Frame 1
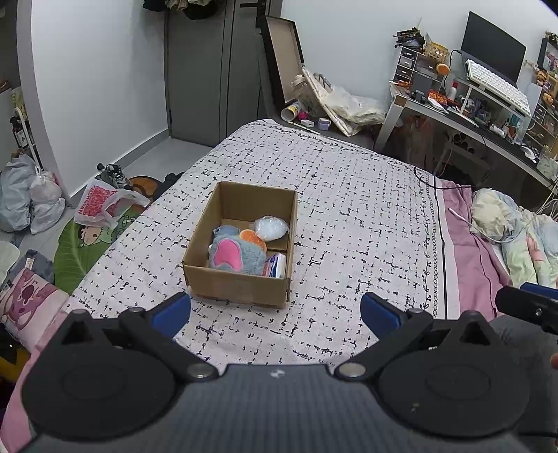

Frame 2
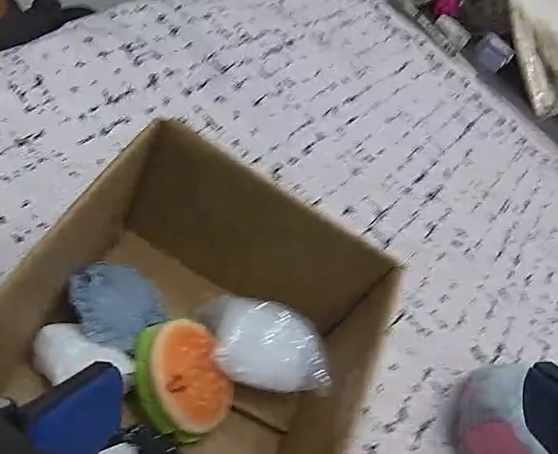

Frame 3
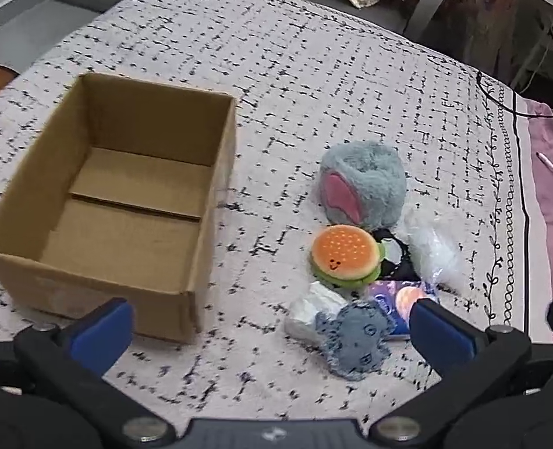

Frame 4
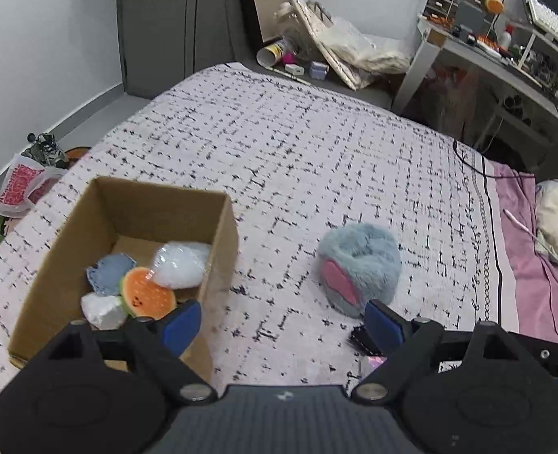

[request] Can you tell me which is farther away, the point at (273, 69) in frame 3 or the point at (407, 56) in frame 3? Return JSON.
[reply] {"value": "point at (407, 56) in frame 3"}
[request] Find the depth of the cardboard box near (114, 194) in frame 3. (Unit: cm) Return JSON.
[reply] {"value_cm": 40.0}
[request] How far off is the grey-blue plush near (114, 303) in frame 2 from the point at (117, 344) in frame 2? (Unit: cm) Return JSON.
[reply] {"value_cm": 2.4}
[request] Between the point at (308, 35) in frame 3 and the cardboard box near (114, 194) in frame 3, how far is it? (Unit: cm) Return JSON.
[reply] {"value_cm": 44.3}
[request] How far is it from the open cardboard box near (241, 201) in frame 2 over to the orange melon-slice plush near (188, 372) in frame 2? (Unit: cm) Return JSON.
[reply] {"value_cm": 9.7}
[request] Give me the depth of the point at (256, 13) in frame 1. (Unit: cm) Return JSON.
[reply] {"value_cm": 101.2}
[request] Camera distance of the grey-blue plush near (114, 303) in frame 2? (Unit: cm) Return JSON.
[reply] {"value_cm": 31.2}
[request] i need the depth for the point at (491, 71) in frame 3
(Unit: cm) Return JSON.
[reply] {"value_cm": 101.2}
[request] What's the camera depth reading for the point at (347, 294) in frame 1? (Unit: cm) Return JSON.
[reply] {"value_cm": 43.9}
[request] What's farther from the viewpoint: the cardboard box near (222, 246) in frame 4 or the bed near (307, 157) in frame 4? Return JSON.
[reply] {"value": "bed"}
